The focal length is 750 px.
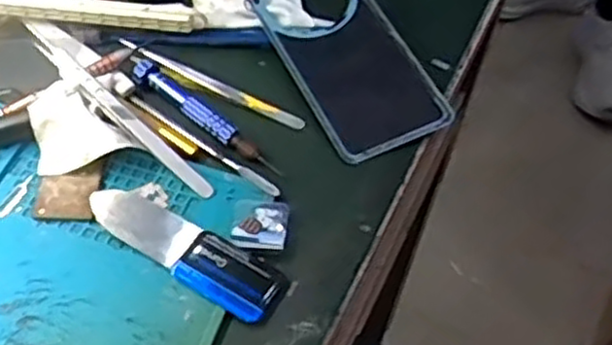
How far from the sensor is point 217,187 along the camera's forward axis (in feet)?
1.431

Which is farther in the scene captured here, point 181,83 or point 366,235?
point 181,83

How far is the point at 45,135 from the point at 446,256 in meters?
0.971

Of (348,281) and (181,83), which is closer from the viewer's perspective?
(348,281)

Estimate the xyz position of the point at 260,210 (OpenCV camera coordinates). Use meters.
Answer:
(-0.026, 0.022, 0.423)

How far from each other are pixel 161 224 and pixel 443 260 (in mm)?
954

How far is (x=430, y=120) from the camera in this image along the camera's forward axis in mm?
470

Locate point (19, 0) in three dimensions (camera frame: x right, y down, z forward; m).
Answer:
(-0.195, -0.118, 0.492)

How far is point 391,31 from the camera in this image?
0.501 metres

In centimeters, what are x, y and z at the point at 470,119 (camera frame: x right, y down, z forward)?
(34.3, -11.2, 166.0)

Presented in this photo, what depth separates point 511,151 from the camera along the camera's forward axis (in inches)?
65.31

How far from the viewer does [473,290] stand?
1.301 metres

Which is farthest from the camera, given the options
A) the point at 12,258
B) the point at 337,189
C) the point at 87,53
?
the point at 87,53

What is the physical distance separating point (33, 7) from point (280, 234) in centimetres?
24.0

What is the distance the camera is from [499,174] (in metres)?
1.713

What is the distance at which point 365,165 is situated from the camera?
45.1 cm

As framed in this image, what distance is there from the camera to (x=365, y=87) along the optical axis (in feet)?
1.615

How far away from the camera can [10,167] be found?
0.435 meters

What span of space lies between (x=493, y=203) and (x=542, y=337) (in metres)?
0.504

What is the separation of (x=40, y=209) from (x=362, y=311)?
259mm

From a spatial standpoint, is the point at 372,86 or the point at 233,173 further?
the point at 372,86

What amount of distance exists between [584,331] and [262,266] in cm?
101.7

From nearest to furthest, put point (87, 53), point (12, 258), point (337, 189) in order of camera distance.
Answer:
1. point (12, 258)
2. point (337, 189)
3. point (87, 53)
